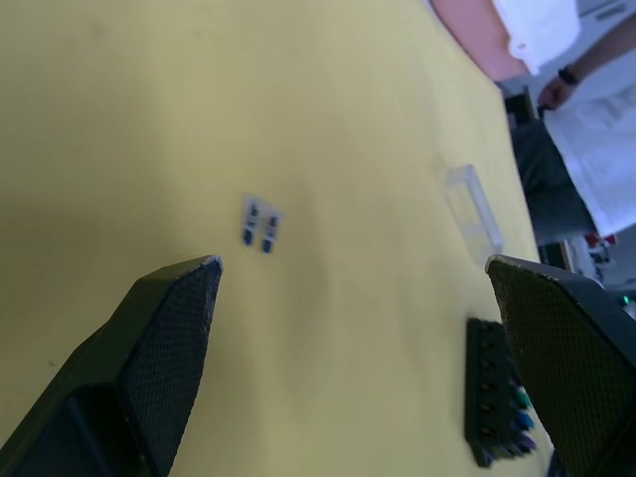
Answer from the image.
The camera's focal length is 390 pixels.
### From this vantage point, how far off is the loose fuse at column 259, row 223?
about 15.0 centimetres

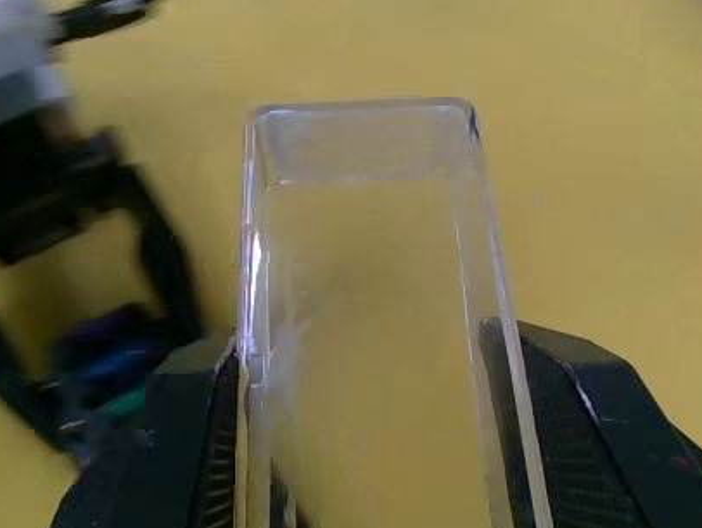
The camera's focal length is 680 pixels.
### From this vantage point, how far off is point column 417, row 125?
about 11.4 centimetres

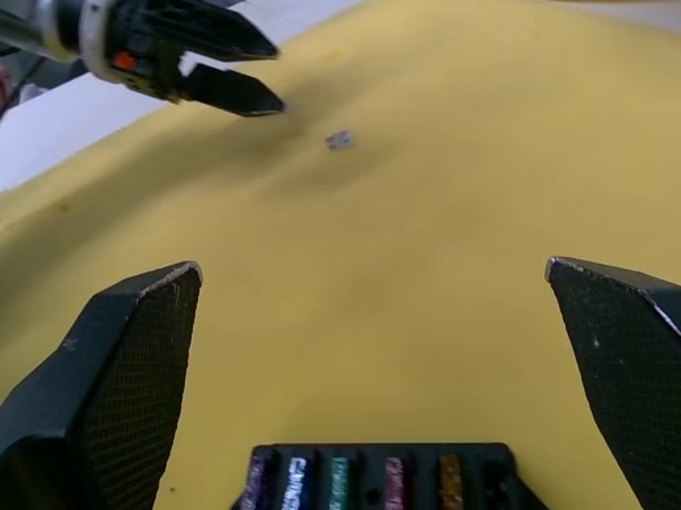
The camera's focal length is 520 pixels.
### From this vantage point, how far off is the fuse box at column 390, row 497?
about 16.6 centimetres

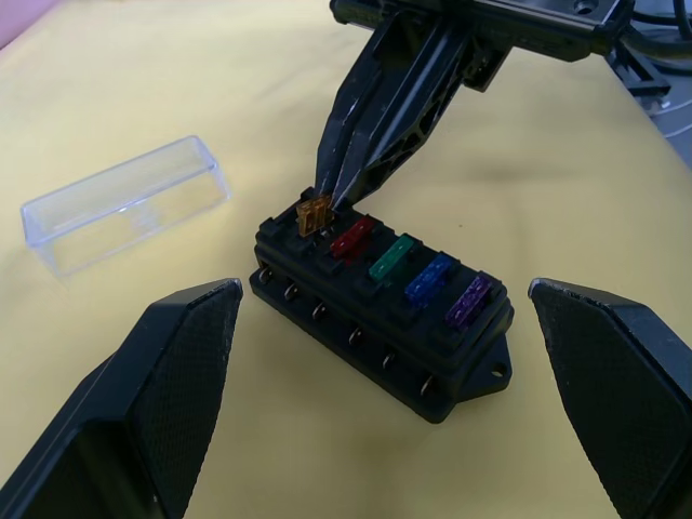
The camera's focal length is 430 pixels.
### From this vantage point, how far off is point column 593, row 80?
about 28.3 centimetres

